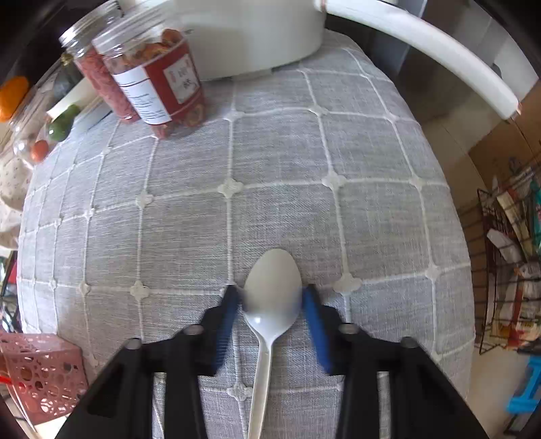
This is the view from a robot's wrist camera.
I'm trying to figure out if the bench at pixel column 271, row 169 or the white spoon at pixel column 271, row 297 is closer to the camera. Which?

the white spoon

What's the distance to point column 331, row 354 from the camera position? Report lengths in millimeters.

about 67 mm

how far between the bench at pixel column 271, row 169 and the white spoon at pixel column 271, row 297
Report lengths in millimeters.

about 86 mm

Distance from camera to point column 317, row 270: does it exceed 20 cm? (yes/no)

no

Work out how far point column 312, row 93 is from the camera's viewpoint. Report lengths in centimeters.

about 15.5 cm

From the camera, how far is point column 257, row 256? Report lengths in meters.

about 0.129 m

